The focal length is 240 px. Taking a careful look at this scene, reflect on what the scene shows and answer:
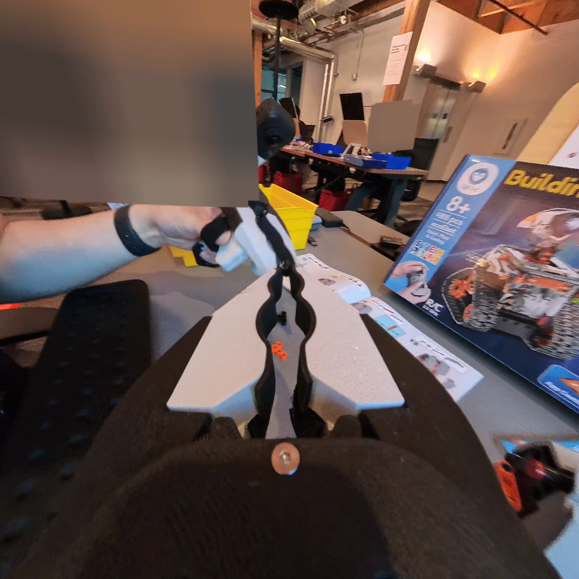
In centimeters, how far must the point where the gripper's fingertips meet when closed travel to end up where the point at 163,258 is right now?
40.4

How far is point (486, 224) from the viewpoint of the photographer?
32.4 cm

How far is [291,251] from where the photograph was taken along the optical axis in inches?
10.44

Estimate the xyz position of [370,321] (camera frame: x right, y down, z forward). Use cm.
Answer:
(3.1, 1.2, 9.3)

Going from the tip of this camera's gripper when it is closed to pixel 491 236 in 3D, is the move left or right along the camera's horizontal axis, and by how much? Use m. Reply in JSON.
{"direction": "right", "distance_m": 0.266}

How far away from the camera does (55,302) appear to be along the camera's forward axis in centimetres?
43.6

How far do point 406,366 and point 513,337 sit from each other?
31.4 centimetres

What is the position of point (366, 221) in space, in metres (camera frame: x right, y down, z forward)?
(0.253, -0.223, 0.801)

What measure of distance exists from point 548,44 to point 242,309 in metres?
8.432

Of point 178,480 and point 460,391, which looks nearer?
point 178,480

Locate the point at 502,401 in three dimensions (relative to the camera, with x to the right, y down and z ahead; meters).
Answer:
(0.241, 0.127, 0.274)

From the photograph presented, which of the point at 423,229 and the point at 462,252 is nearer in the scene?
the point at 462,252

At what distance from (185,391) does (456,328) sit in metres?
0.371

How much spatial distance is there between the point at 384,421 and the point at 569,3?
852.2cm

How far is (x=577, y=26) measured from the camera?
445.3cm

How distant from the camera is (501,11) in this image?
4.738 metres

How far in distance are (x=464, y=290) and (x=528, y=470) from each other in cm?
26.0

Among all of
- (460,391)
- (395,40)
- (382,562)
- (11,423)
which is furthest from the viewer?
(395,40)

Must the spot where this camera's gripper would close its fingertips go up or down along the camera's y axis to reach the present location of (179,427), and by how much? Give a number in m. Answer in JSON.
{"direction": "down", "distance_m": 0.047}

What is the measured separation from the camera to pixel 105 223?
0.962 ft

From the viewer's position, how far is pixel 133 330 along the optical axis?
284 millimetres

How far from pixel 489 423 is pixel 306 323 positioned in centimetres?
28.0

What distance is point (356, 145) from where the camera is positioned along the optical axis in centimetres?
247.5

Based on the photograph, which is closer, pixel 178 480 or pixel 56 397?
pixel 178 480

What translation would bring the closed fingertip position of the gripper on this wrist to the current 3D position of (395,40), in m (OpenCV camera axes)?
(1.218, -2.832, 2.627)

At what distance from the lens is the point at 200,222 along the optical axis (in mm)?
263

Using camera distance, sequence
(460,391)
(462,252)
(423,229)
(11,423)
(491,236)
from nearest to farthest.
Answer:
(11,423) < (460,391) < (491,236) < (462,252) < (423,229)
